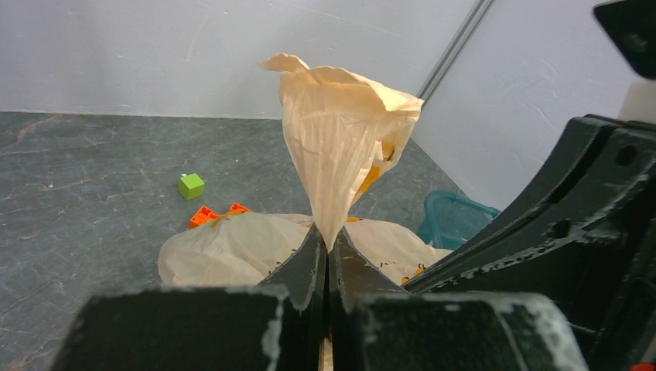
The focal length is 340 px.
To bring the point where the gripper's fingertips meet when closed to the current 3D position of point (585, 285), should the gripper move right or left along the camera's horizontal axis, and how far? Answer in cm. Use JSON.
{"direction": "right", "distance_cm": 10.3}

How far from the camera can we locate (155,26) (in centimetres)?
48.4

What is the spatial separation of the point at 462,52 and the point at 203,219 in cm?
75.0

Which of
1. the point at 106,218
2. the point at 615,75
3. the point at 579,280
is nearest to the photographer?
the point at 579,280

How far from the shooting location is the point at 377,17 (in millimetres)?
682

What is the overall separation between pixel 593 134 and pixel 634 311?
67 millimetres

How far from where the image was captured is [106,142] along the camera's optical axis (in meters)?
0.491

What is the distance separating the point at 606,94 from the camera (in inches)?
25.06

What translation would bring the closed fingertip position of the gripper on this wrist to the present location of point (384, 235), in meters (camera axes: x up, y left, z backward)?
(-0.037, -0.059, -0.232)

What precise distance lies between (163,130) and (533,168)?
0.763m

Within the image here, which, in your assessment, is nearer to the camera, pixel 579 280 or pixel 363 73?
pixel 579 280

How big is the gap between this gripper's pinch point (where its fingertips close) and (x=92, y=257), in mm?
349

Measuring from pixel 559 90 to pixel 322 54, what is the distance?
50.1cm

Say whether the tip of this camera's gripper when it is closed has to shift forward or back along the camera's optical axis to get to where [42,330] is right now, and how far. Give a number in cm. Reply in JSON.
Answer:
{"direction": "forward", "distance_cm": 15.6}

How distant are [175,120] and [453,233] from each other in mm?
576

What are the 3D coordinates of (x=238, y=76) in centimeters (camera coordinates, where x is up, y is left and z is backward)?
(20.2, 17.4, -61.2)

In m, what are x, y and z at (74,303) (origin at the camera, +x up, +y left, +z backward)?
(-0.116, 0.258, -0.330)

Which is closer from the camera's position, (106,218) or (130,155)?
(106,218)

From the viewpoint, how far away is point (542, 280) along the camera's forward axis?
0.137m

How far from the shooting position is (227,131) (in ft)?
2.060

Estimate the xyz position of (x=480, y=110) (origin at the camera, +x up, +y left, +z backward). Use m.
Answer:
(0.189, -0.365, -0.829)

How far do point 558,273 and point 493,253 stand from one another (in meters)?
0.026

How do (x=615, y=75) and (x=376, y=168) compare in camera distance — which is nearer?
(x=376, y=168)

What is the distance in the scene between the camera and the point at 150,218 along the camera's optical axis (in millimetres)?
432

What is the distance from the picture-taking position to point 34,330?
30.3 cm

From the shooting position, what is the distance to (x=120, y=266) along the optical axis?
374 millimetres

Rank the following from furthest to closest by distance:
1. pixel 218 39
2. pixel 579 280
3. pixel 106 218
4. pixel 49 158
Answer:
pixel 218 39 > pixel 49 158 > pixel 106 218 > pixel 579 280
